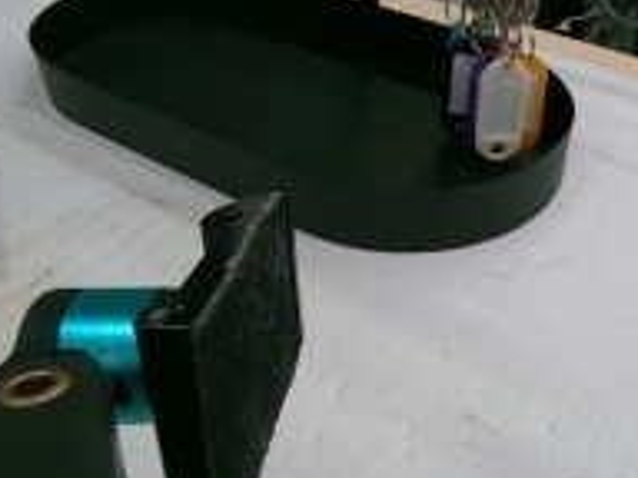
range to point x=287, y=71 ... 16.6 inches
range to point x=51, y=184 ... 13.5 inches
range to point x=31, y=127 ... 15.1 inches
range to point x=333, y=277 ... 11.1 inches
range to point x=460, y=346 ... 9.8 inches
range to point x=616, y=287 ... 10.5 inches
